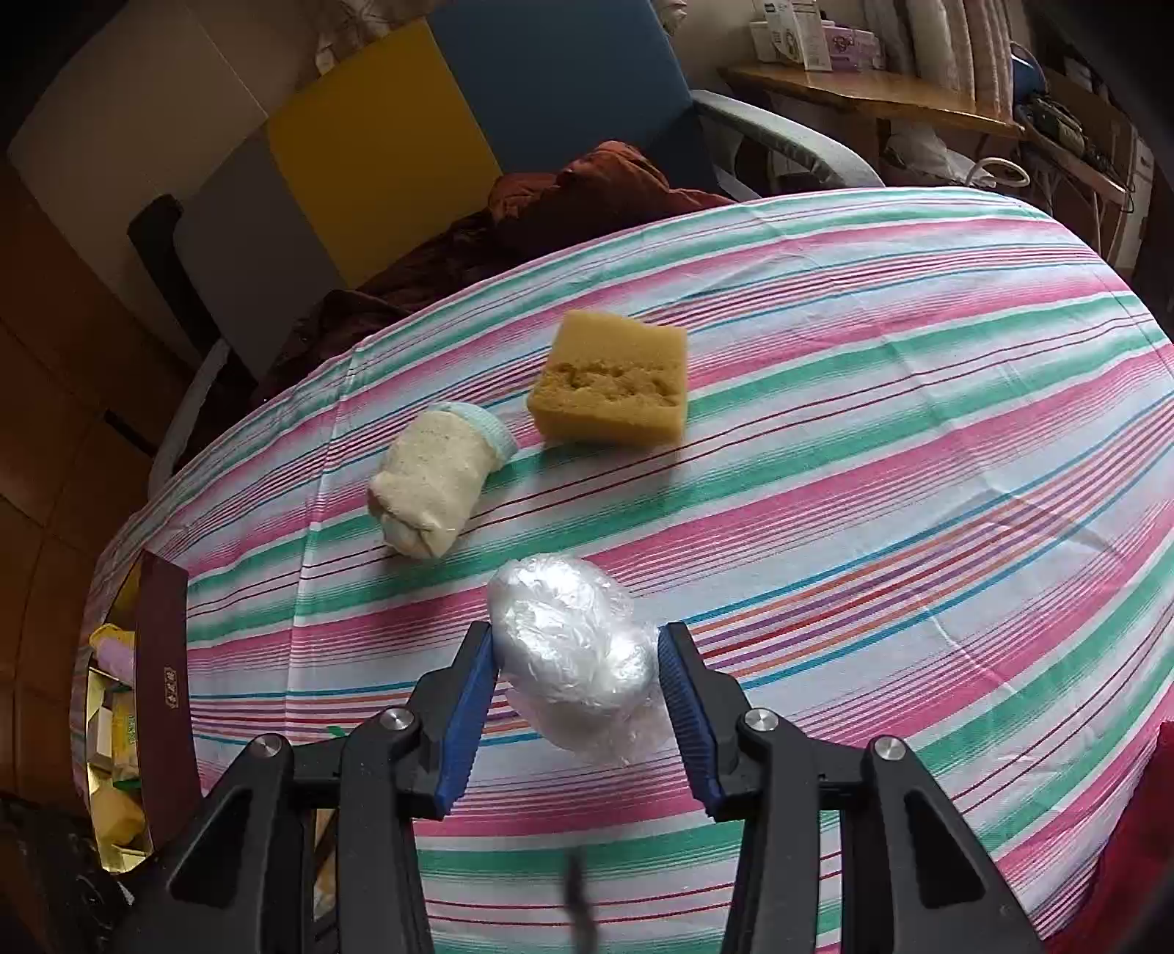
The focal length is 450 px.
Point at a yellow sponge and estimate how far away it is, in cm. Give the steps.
Pixel: (613, 382)
Edges: (538, 376), (687, 381)
Size in pixels = √((687 − 538)² + (381 − 376)²) = 149 px
True size ≈ 6.9 cm
Distance = focal length × true size ÷ size in pixels = 450 × 6.9 ÷ 149 = 20.8 cm
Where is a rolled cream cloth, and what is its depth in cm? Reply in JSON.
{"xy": [437, 489], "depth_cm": 19.0}
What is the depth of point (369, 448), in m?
0.277
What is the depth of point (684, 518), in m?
0.185
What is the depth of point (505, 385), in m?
0.259
